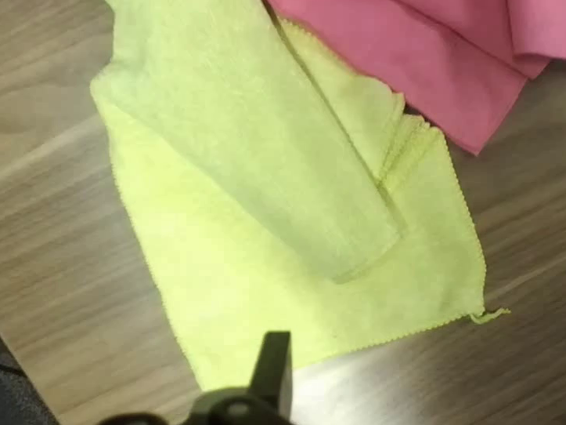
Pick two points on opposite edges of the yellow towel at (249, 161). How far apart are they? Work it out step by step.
Actual size ~ 14.5 cm
Endpoints: (122, 199), (410, 115)
Size in the image = sqrt((410 - 122)**2 + (199 - 115)**2) = 300 px
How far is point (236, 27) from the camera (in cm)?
24.0
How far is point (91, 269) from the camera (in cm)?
29.2
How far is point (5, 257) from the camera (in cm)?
29.0
